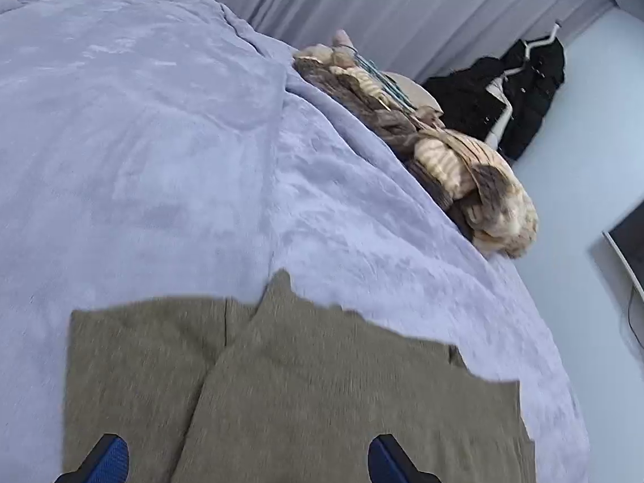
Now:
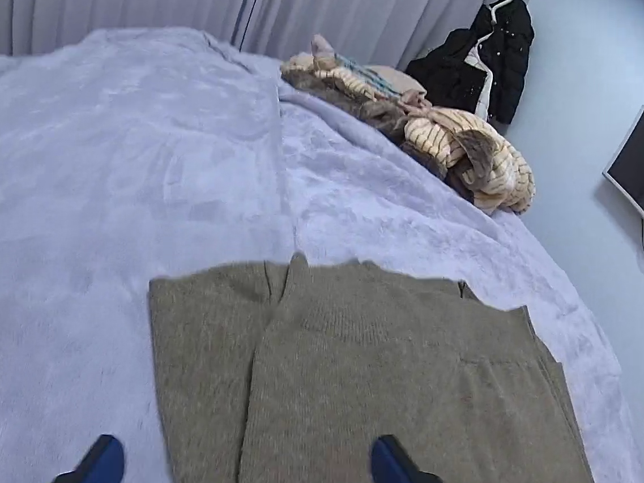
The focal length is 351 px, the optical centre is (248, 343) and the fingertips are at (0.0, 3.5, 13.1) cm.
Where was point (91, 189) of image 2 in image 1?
[23, 174]
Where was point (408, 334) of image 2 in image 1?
[381, 397]
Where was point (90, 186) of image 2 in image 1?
[24, 169]
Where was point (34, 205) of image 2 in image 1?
out of view
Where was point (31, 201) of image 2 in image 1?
out of view
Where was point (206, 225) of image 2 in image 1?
[161, 237]
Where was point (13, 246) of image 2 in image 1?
out of view
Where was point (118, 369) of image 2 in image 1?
[15, 439]
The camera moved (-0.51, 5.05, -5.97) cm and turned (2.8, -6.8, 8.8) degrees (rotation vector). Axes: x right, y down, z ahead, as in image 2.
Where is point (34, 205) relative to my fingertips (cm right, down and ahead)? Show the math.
In image 1: out of view, so can't triangulate
Depth ≈ 23.0 cm
Right of the camera ≈ -17.3 cm
Down from the camera ≈ -11.2 cm
Offset = (right, down, depth) - fingertips = (-17.3, -11.2, 23.0) - (0.0, 3.5, 13.1) = (-17.3, -14.7, 9.9) cm
Would the fingertips close on that exact spot? no
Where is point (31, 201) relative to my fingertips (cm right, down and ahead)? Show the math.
In image 1: out of view, so can't triangulate
Depth ≈ 23.2 cm
Right of the camera ≈ -17.9 cm
Down from the camera ≈ -11.8 cm
Offset = (right, down, depth) - fingertips = (-17.9, -11.8, 23.2) - (0.0, 3.5, 13.1) = (-17.9, -15.3, 10.1) cm
Would the fingertips close on that exact spot? no
